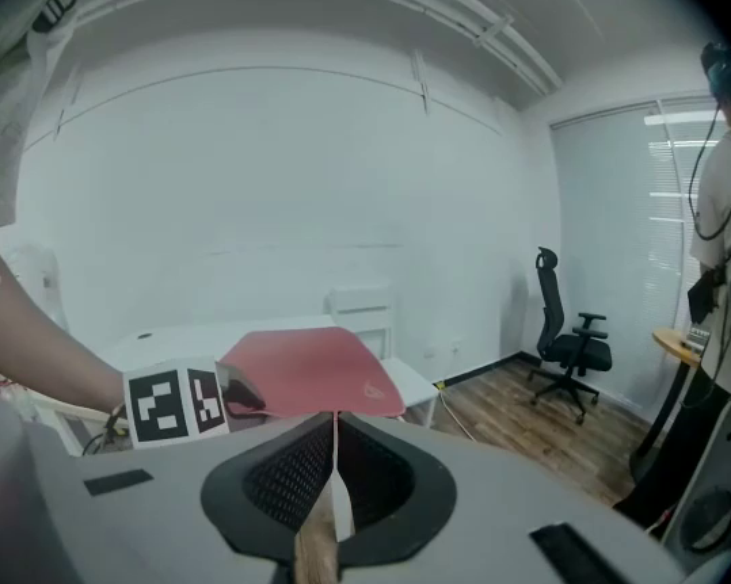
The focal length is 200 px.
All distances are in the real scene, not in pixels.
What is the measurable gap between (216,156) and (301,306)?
2.808ft

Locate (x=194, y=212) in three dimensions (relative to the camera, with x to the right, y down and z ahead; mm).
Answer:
(-774, -390, 735)

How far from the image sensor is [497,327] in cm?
160.3

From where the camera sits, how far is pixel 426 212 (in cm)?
117.9

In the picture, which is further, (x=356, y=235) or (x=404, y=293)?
(x=404, y=293)

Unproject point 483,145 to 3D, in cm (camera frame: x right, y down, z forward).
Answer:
(89.5, -109.7, 128.4)

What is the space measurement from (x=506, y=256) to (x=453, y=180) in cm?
76.1

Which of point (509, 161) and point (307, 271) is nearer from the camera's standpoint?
point (307, 271)

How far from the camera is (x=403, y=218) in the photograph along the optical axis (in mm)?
1130

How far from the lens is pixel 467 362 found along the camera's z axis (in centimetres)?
153.0

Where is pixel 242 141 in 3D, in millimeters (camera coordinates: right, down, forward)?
(-564, -737, 765)

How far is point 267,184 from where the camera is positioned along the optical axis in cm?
84.8

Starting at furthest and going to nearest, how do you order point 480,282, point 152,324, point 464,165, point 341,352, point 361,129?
1. point 480,282
2. point 464,165
3. point 361,129
4. point 152,324
5. point 341,352

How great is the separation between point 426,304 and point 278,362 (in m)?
1.030

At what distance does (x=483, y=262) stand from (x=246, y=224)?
152.4cm

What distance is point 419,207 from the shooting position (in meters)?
1.158

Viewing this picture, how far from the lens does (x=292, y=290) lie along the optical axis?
3.147ft

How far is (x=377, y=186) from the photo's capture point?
1047mm

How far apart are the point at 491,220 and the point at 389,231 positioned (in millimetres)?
875

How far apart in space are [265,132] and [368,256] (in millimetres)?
823

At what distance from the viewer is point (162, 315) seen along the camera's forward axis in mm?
721

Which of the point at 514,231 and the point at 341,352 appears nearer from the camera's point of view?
the point at 341,352

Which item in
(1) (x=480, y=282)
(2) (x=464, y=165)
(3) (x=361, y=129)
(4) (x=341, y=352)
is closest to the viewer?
(4) (x=341, y=352)
